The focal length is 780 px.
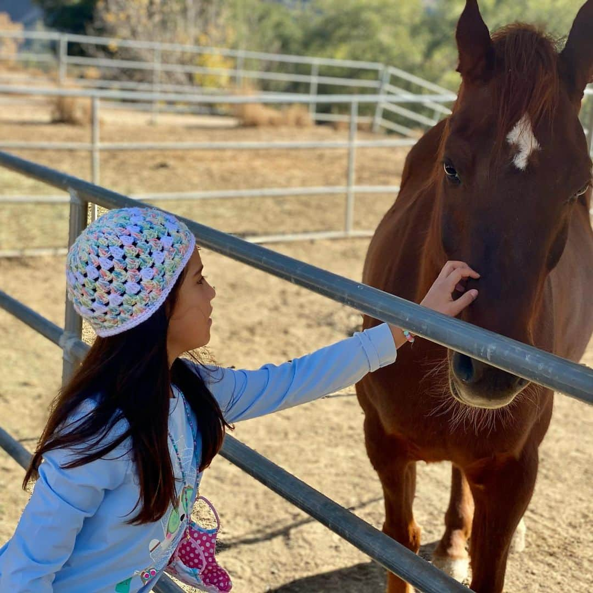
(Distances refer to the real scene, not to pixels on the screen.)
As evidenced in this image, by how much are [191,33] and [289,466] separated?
17.0 metres

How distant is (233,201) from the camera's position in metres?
8.90

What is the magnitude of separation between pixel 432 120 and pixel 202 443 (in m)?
12.9

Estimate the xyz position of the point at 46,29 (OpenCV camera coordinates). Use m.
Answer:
(-8.00, -8.57, 25.11)

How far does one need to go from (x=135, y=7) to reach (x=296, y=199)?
37.1ft

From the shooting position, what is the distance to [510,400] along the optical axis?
4.85 ft

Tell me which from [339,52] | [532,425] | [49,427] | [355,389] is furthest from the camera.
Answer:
[339,52]

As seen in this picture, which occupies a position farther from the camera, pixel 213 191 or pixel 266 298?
pixel 213 191

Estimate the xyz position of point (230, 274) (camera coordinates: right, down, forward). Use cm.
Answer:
(-54, -18, 645)

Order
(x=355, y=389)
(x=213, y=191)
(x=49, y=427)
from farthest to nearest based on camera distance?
(x=213, y=191), (x=355, y=389), (x=49, y=427)

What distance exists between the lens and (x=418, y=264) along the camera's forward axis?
232 centimetres

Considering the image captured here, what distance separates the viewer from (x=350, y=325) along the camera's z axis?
17.7 ft

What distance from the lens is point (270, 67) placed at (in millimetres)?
20141

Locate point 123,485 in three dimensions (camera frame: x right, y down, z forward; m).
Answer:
(-0.31, 0.34, 1.40)

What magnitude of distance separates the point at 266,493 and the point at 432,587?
219 centimetres

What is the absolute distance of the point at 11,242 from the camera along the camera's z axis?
6945 mm

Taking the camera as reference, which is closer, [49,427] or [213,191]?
[49,427]

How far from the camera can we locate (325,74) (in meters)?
21.2

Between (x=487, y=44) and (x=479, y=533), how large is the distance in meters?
1.29

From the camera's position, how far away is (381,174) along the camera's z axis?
10570 mm

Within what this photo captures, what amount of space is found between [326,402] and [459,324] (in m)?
3.26

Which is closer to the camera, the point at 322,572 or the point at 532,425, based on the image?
the point at 532,425

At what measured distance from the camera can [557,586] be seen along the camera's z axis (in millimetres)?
2816
